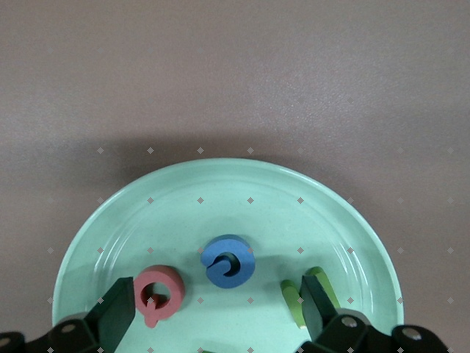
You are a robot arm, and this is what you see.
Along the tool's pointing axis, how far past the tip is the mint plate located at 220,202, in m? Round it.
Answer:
0.01 m.
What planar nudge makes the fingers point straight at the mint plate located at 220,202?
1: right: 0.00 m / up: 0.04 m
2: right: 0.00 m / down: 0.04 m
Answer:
1
